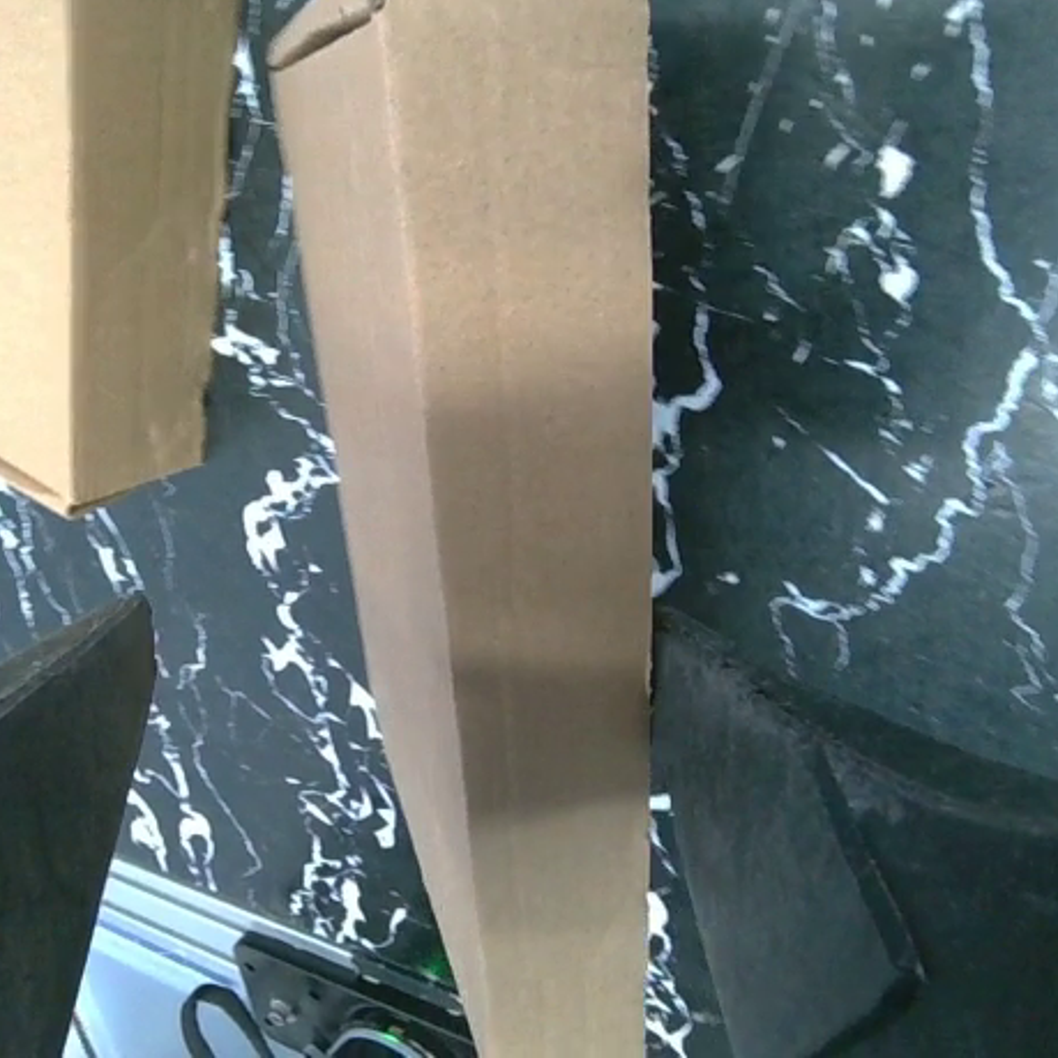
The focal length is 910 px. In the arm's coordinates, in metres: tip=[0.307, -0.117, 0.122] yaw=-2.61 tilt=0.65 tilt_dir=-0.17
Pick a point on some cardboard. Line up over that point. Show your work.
Cardboard: pixel (40, 91)
Going straight down, the gripper lands at: (610, 424)
Gap right in the picture ≈ -0.130 m
Gap up in the picture ≈ 0.077 m
Picture right, in the arm's axes = (cos(yaw), sin(yaw)) = (cos(-2.61), sin(-2.61)) = (-0.862, -0.507)
Picture up, in the arm's axes = (-sin(yaw), cos(yaw)) = (0.507, -0.862)
Move = gap right · picture right + gap up · picture up = -0.130 · (-0.862, -0.507) + 0.077 · (0.507, -0.862) = (0.151, 0.000) m
Goal = tip + move = (0.307, -0.117) + (0.151, 0.000) = (0.458, -0.117) m
Distance to move = √(0.151² + 0.000²) = 0.151 m
Lined up to begin with (within 0.02 m)? 0.151 ≥ 0.02, so no
